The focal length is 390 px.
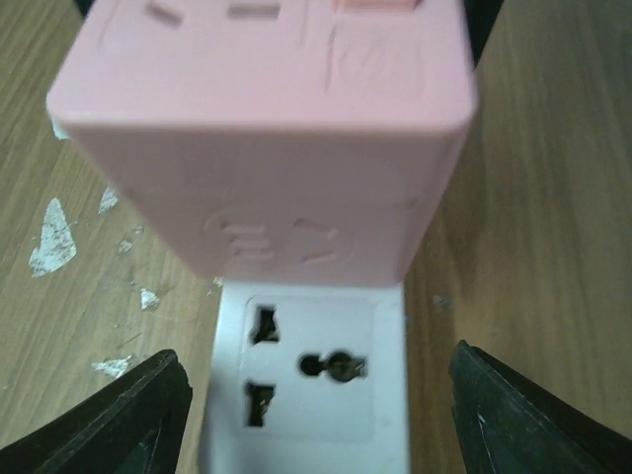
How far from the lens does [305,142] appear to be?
51 mm

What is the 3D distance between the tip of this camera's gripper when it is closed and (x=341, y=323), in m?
0.013

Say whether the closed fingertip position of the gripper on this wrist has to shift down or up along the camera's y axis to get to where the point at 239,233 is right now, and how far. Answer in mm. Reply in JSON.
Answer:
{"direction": "up", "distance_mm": 34}

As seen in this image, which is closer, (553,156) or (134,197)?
(134,197)

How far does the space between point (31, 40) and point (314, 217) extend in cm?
22.8

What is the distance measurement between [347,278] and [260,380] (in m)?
0.032

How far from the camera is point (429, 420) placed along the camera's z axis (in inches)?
4.54

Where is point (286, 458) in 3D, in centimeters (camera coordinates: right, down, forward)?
(-0.7, 4.9, 8.6)

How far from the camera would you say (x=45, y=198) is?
0.525 feet

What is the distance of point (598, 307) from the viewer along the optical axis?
0.411ft

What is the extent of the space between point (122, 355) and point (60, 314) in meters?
0.030

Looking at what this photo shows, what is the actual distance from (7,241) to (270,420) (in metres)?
0.136

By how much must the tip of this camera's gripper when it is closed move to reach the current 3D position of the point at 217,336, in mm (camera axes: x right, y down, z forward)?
(-26, -8, 1)

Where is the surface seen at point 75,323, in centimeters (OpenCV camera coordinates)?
(-8.6, 3.0, 13.6)

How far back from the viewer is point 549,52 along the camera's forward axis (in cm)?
17.4

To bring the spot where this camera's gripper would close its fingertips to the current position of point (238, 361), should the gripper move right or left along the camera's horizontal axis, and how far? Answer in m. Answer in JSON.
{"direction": "left", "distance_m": 0.020}

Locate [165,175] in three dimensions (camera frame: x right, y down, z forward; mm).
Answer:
(-24, -10, 60)

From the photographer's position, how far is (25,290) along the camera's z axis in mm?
143

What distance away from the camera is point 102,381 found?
0.127m

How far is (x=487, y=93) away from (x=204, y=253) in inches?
5.66

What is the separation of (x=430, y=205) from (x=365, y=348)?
0.141ft

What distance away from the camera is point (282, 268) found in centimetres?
9.1

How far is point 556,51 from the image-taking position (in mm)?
174

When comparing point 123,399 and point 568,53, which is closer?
point 123,399

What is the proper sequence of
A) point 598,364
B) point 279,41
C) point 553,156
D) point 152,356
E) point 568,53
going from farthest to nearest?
point 568,53 > point 553,156 > point 598,364 > point 152,356 > point 279,41

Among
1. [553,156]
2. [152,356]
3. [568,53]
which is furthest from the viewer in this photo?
[568,53]

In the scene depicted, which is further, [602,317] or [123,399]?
[602,317]
